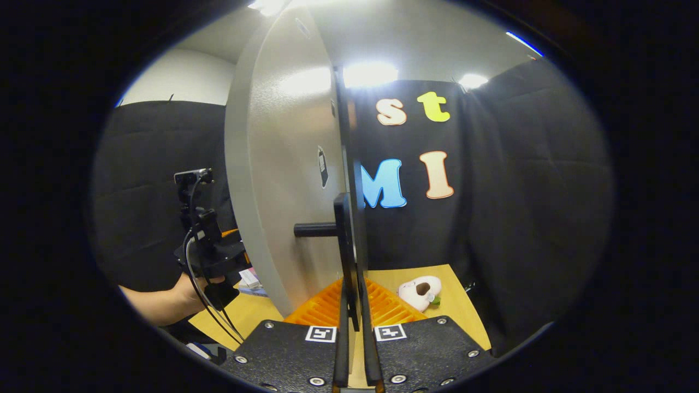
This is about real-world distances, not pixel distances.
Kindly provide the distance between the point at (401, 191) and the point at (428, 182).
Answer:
Around 181 millimeters.
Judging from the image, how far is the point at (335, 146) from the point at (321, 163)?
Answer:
121 millimeters
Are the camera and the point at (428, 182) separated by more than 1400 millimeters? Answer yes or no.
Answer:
no
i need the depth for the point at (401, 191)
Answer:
Estimated at 971 millimeters.
